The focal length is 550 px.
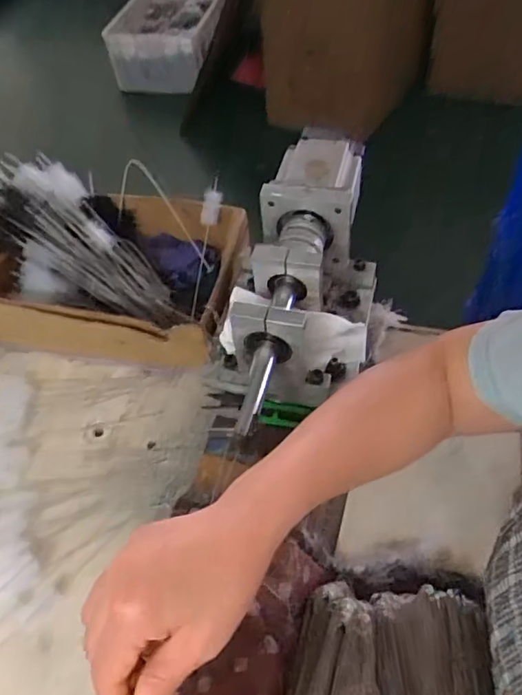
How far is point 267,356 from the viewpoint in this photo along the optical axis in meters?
0.464

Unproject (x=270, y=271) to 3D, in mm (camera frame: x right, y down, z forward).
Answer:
(8, -67, 484)

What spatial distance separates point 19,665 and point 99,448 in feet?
0.661

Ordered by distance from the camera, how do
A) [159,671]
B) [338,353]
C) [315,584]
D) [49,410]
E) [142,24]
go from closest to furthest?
[159,671]
[315,584]
[338,353]
[49,410]
[142,24]

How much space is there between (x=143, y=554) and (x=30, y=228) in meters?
0.451

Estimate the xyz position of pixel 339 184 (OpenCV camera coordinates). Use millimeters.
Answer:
(75, -156, 527)

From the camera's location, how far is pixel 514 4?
1.331 m

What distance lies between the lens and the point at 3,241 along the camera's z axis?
0.619 metres

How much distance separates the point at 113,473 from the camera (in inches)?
22.03

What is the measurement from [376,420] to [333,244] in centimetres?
24.4

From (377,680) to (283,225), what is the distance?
39.0 cm

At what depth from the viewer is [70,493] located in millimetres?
544

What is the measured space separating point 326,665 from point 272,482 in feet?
0.568

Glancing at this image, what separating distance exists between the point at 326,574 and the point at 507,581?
0.176 m

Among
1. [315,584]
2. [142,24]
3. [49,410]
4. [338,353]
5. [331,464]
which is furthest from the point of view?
[142,24]

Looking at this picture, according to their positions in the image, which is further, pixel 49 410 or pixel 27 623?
pixel 49 410

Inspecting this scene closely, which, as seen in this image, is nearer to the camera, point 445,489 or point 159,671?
point 159,671

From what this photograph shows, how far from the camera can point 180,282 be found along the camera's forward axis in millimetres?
655

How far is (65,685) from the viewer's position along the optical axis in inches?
17.84

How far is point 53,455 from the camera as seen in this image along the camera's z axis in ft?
1.876

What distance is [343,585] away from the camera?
1.506ft

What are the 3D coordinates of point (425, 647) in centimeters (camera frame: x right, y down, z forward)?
(12.3, 22.5, 41.3)

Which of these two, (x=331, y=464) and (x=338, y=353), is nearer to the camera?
(x=331, y=464)
